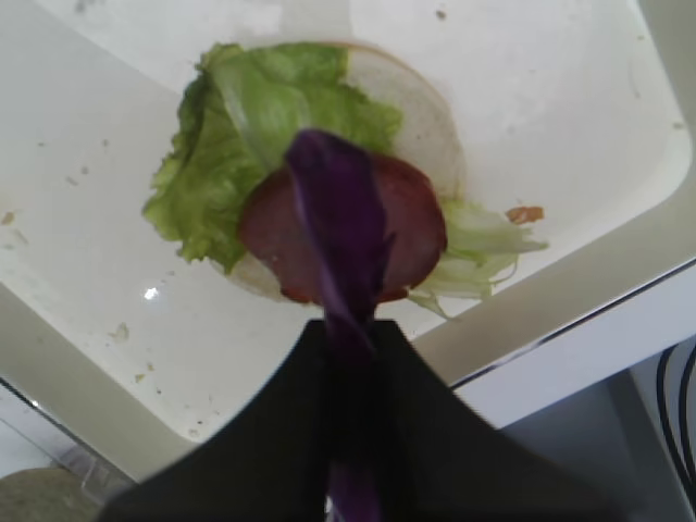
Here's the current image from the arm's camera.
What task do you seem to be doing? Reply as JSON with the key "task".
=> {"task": "assembling a sandwich"}
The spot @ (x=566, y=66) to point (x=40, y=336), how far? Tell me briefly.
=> It's about 207mm.
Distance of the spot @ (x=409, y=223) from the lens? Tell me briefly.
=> Somewhere near 147mm.
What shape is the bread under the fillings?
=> Round and flat.
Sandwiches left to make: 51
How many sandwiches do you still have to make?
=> 51 sandwiches
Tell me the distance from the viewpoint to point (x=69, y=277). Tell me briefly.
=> About 195mm.
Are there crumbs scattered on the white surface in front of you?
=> Yes, there are small crumbs scattered on it.
